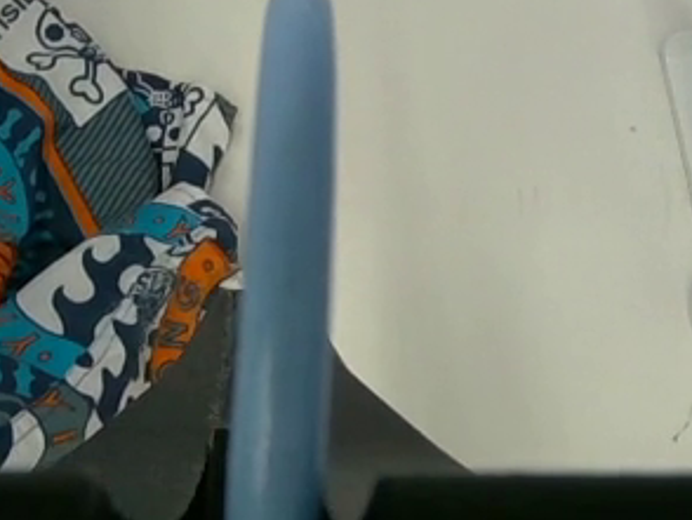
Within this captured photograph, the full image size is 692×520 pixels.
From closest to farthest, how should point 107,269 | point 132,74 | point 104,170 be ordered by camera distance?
1. point 107,269
2. point 104,170
3. point 132,74

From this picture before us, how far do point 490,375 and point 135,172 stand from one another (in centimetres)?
27.3

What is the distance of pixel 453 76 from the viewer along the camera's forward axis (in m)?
0.645

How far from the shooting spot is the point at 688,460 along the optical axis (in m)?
0.524

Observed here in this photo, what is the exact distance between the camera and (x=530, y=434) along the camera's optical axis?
21.38 inches

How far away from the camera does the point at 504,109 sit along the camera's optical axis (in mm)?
627

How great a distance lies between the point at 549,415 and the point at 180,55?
37.8cm

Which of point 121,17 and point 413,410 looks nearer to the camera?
point 413,410

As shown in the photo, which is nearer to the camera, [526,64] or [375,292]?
[375,292]

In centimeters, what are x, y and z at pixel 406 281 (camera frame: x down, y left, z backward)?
(1.3, -3.7, -59.2)

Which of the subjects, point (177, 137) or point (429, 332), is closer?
point (429, 332)

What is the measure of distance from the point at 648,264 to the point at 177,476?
52.8cm

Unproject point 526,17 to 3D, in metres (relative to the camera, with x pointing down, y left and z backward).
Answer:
(-0.172, -0.126, -0.653)

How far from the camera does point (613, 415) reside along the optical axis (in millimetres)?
540

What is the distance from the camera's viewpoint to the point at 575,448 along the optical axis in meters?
0.536

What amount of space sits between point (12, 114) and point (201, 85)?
0.133m

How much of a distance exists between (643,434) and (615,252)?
0.360 feet

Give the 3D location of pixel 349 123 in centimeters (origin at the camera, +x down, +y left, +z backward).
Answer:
(-9.6, -0.1, -64.5)

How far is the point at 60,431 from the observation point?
426 millimetres

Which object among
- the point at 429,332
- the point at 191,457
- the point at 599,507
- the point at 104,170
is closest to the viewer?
the point at 599,507

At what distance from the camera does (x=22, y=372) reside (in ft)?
1.444

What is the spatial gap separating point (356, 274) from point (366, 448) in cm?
51.2

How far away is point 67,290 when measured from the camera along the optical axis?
1.664ft
